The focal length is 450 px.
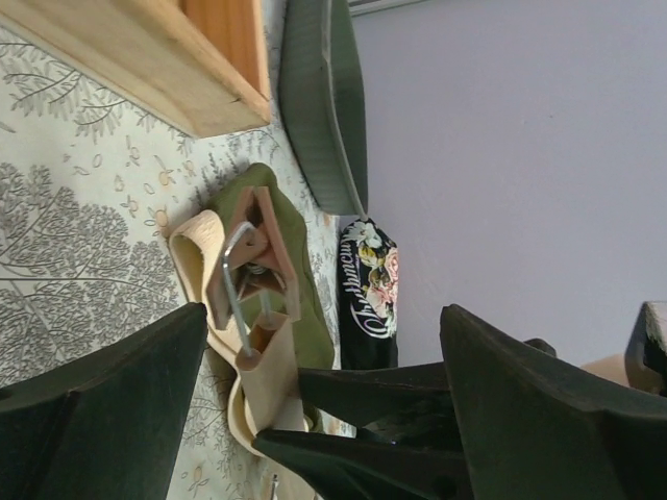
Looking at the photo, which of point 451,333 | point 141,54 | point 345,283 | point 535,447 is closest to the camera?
point 535,447

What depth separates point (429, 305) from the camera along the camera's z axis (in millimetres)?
835

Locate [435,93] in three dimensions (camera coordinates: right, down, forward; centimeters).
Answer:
(18.4, -28.4, 81.5)

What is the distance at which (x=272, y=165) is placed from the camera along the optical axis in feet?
1.483

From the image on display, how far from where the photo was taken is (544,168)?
786 mm

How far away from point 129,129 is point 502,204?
0.705 m

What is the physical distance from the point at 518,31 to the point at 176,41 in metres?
0.775

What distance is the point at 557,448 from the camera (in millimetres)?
73

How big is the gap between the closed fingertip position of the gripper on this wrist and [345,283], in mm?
543

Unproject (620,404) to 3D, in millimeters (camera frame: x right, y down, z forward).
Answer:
(44, 24, 69)

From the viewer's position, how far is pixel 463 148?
0.810m

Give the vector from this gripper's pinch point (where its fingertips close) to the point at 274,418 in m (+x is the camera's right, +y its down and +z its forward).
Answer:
(-0.021, 0.051, 0.042)

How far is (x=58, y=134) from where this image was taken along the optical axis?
0.592ft

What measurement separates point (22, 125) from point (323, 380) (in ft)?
0.524

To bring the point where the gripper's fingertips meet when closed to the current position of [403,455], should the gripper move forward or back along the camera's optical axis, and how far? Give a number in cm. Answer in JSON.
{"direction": "forward", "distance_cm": 2.5}

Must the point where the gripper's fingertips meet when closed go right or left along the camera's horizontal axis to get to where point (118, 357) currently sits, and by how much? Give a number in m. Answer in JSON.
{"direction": "left", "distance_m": 0.042}

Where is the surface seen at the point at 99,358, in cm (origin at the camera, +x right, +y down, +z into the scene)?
(-5.0, 2.3, 9.5)

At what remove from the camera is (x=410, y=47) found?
0.821 meters

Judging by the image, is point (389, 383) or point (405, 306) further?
point (405, 306)

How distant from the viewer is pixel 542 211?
790mm

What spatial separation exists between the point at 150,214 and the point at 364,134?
56.1cm

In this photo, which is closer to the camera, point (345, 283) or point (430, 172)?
point (345, 283)

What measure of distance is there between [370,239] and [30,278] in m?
0.616

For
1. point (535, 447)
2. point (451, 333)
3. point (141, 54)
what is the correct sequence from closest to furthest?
point (535, 447) → point (451, 333) → point (141, 54)

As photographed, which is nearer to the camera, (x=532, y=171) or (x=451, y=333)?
(x=451, y=333)

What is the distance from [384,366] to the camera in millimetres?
663

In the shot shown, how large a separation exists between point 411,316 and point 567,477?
2.576 feet
